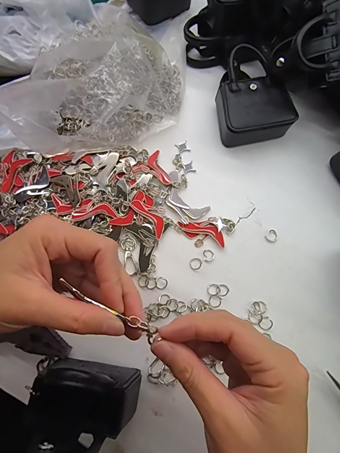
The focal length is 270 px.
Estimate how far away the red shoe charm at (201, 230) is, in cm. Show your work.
Endpoints: (177, 223), (223, 237)
Physical size ~ 5.0 cm
Size in pixels = sqrt((223 - 177)**2 + (237 - 223)**2) = 48 px
Depth = focal length * physical size / size in pixels = 270 * 5.0 / 48 = 28.1 cm
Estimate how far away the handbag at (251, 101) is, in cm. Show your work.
Endpoints: (246, 43), (246, 144)
Physical size ~ 11.3 cm
Size in pixels = 144 - 43 = 101 px
Depth = focal length * physical size / size in pixels = 270 * 11.3 / 101 = 30.2 cm
